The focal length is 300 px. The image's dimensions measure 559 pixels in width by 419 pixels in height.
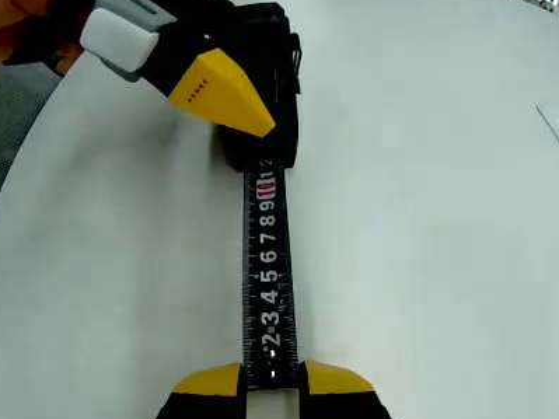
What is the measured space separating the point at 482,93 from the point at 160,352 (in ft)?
1.02

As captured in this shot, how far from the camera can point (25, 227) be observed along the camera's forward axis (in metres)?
0.19

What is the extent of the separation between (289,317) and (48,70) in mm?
493

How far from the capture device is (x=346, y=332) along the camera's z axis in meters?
0.13

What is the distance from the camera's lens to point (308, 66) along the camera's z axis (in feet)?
0.78

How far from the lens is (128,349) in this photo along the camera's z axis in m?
0.13

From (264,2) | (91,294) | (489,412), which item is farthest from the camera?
(264,2)

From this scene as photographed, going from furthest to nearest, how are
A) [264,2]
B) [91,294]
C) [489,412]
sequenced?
[264,2], [91,294], [489,412]

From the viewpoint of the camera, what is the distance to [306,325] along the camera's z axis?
132 millimetres

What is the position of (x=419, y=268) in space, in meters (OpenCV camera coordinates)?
(0.072, 0.030, 0.139)

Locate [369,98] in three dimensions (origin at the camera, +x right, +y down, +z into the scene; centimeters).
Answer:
(6.8, -8.4, 20.6)

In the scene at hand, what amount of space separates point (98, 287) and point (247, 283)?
0.336 ft

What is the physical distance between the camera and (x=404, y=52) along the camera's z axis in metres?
0.24

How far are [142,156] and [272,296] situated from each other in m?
0.15

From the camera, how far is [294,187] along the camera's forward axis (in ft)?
0.57

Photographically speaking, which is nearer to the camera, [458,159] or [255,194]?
[255,194]

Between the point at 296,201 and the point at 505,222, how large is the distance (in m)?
0.13

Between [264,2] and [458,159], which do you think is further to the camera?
[264,2]

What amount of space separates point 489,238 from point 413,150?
74mm

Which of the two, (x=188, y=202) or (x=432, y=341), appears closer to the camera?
(x=432, y=341)

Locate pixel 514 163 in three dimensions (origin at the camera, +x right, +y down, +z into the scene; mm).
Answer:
(171, -36, 165)

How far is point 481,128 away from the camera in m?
0.18

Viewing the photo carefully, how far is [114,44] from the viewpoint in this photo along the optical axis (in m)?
0.09
